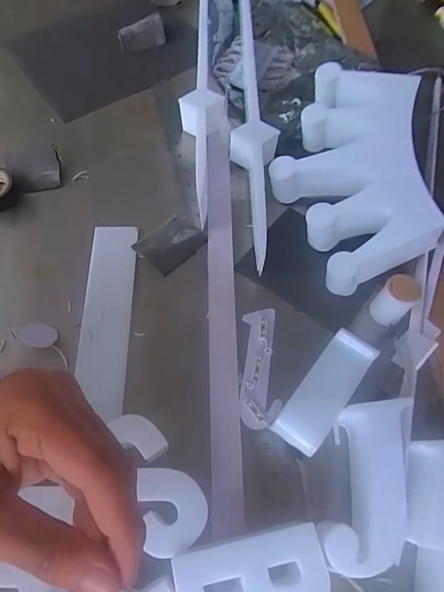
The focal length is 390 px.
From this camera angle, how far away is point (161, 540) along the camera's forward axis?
273mm

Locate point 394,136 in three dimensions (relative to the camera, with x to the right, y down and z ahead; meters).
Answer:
(0.186, -0.171, 0.454)

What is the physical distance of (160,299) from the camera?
42.2cm

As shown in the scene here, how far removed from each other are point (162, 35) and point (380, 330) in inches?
22.30

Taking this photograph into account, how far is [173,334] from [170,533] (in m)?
0.190

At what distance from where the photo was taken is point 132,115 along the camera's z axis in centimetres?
58.8

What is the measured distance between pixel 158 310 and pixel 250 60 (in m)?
0.438

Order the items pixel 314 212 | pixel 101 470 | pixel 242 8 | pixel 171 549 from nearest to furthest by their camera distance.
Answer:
pixel 101 470 → pixel 171 549 → pixel 314 212 → pixel 242 8

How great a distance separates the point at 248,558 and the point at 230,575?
17mm

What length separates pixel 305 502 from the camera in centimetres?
32.1

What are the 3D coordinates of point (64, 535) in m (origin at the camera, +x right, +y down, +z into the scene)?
(-0.057, 0.086, 0.130)

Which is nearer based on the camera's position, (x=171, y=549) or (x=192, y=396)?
(x=171, y=549)

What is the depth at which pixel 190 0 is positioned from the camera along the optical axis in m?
0.736

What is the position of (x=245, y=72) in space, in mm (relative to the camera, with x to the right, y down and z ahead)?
(32, -326, 616)

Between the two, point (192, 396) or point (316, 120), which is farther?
point (316, 120)

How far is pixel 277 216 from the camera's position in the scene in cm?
49.6

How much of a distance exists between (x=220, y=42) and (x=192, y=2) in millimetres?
175

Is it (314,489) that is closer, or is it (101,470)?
(101,470)

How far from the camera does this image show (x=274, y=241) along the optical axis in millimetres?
471

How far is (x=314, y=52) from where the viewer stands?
64.8 centimetres

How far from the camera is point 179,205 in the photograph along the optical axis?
1.682ft

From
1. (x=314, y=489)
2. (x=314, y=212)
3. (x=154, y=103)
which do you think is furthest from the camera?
(x=154, y=103)

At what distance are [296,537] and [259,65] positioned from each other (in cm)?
62.1
